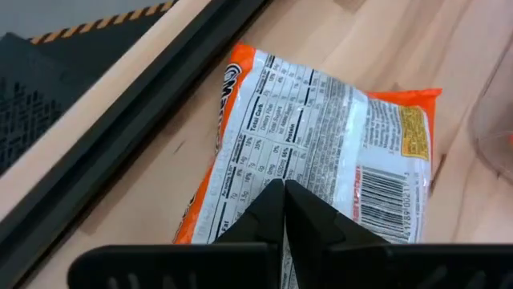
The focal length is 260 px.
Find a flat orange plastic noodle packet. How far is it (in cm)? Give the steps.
Location: (321, 144)
Opposite edges: (220, 146), (428, 194)
Apparent size = √((428 - 220)² + (194 - 146)²) = 213 px
Actual size ≈ 9.0 cm
Depth = focal length · actual size / apparent size = 260 · 9.0 / 213 = 11.0 cm
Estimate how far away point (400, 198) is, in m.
0.106
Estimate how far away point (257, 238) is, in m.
0.060
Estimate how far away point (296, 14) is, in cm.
14.7
